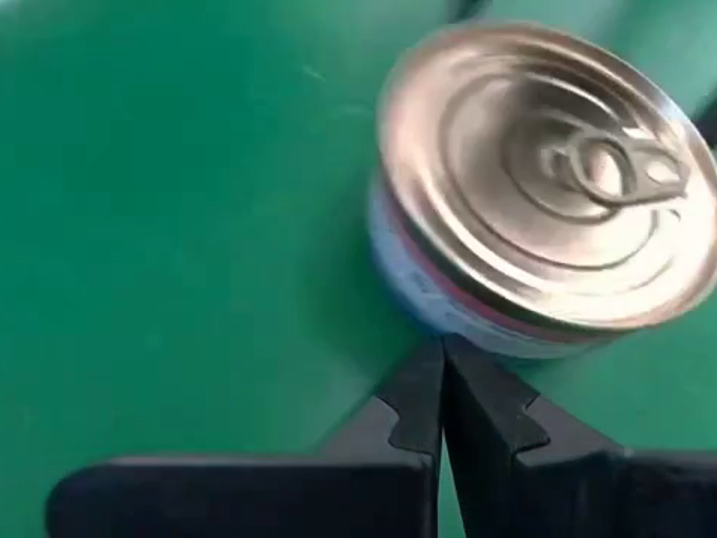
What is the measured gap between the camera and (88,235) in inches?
5.10

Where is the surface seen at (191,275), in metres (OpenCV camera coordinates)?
(-0.043, 0.002, 0.129)

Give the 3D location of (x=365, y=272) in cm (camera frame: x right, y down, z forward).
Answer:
(0.2, 0.1, 13.7)

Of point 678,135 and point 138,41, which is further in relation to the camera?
point 138,41

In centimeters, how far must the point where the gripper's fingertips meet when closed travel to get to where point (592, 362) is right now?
5.6

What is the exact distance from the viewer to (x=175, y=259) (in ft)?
0.427

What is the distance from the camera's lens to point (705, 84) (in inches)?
7.83

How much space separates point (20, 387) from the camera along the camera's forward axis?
11.2 centimetres

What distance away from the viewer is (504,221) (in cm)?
9.9

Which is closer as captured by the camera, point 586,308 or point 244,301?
point 586,308

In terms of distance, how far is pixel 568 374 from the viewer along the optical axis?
5.19 inches

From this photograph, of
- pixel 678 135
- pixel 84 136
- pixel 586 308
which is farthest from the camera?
pixel 84 136

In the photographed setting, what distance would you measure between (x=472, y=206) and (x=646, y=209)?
4.3 cm

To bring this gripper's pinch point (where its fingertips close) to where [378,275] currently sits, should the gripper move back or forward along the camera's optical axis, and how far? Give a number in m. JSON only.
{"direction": "forward", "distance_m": 0.028}

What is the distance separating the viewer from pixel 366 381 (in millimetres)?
124

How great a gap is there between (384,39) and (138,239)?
0.370 ft

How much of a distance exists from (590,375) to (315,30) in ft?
0.485

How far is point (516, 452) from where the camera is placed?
5.6cm

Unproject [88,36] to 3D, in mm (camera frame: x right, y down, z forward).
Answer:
(-83, -72, 157)

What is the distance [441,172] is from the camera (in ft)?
0.335

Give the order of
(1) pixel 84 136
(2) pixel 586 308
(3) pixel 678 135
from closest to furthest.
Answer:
(2) pixel 586 308 → (3) pixel 678 135 → (1) pixel 84 136

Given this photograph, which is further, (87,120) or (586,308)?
(87,120)

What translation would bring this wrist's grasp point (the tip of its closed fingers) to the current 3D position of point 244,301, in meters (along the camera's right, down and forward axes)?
(-0.049, -0.012, 0.020)

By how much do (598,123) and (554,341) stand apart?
57 millimetres

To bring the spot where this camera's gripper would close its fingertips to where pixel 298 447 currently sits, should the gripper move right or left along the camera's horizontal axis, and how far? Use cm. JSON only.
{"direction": "left", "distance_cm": 3.4}

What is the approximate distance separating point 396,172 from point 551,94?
1.97 inches
